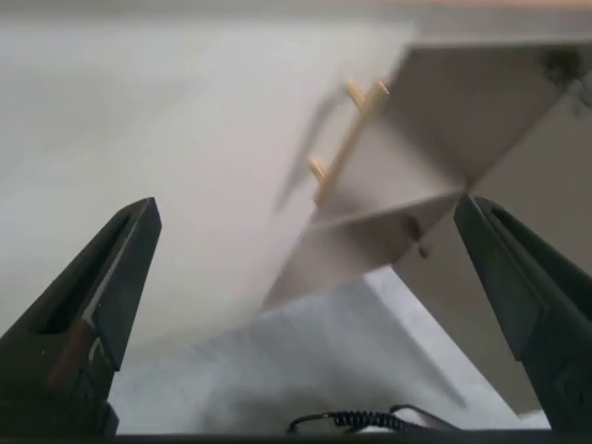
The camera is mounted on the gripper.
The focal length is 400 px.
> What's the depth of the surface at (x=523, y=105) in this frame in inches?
25.3 inches
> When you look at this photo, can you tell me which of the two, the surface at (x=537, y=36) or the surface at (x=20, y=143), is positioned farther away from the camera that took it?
the surface at (x=537, y=36)
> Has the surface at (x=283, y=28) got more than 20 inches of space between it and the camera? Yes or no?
no
